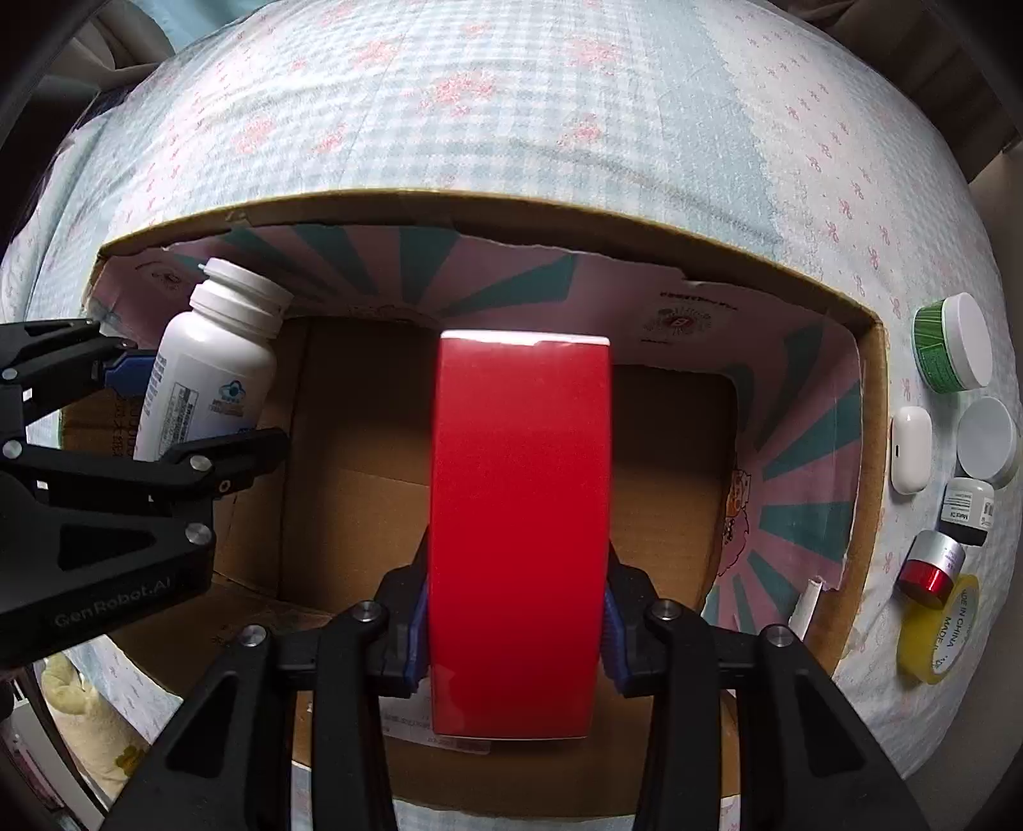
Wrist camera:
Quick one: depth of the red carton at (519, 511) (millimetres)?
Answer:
87 millimetres from the camera.
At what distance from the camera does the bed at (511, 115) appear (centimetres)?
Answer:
About 17.6 centimetres.
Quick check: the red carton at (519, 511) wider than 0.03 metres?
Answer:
yep
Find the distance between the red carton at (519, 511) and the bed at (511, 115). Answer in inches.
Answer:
Looks like 8.9 inches.
